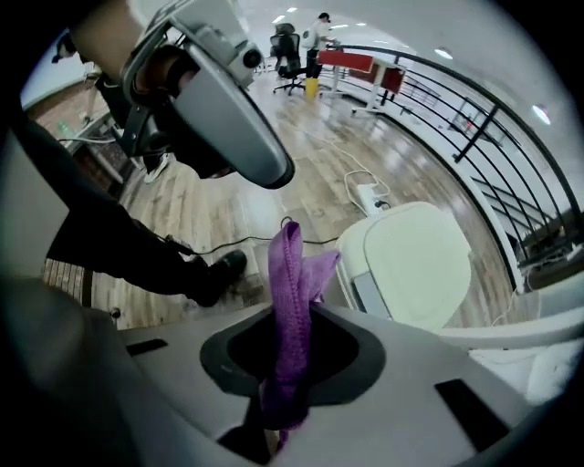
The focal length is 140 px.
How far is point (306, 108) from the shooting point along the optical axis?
4.491ft

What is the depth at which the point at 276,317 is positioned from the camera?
90 millimetres

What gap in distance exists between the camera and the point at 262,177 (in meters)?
0.072

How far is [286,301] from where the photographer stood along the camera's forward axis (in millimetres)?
95

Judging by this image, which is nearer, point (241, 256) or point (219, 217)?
point (241, 256)

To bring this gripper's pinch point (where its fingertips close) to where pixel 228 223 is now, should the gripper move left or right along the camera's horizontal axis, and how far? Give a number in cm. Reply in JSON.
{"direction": "left", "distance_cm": 32.8}

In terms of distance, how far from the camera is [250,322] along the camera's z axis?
0.237ft

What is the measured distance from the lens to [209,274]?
43.1cm

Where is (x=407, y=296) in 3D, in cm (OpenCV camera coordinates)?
(14.6, 8.0, 14.1)

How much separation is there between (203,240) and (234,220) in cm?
18.9

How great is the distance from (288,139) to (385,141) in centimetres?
94.3

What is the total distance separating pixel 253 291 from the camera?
20.66 inches

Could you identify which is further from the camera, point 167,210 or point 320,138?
point 320,138

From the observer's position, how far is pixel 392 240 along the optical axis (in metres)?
0.175

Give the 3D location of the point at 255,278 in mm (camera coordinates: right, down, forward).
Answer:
(-164, 179, 547)

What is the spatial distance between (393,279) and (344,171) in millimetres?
840

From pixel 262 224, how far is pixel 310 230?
233mm

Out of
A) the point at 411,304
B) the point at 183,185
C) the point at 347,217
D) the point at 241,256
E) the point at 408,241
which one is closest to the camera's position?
the point at 411,304

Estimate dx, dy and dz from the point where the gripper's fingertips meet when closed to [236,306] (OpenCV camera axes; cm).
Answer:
(-22.6, 23.2, 39.2)

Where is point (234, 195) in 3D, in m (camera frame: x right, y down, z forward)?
(-0.341, -0.229, 0.737)

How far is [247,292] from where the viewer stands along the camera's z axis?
1.718 ft

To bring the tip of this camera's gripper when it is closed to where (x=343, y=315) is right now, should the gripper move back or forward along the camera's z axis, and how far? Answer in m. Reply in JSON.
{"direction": "back", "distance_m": 0.025}

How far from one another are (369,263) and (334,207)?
574 mm

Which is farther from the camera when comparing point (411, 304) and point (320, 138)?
point (320, 138)

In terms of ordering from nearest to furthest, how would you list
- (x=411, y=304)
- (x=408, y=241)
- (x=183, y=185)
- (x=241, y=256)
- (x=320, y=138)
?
(x=411, y=304), (x=408, y=241), (x=241, y=256), (x=183, y=185), (x=320, y=138)

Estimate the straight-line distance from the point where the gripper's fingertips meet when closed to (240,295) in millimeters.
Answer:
502

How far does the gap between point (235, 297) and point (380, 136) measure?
5.884ft
